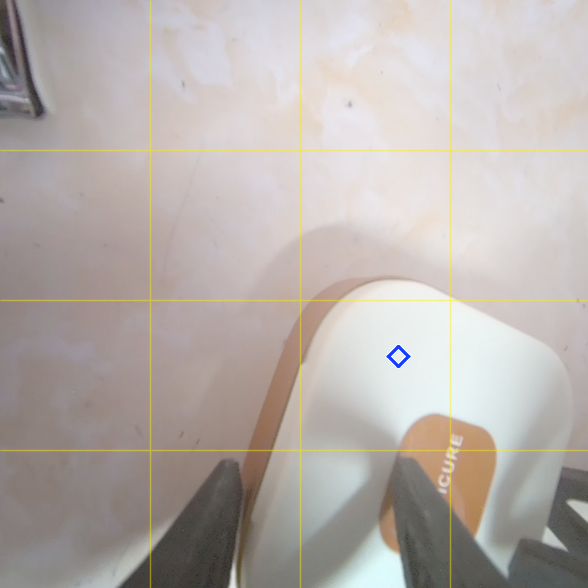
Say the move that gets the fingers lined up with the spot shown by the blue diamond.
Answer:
right 2.4 cm; up 3.1 cm
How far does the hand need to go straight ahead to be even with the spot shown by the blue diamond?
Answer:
approximately 1.3 cm
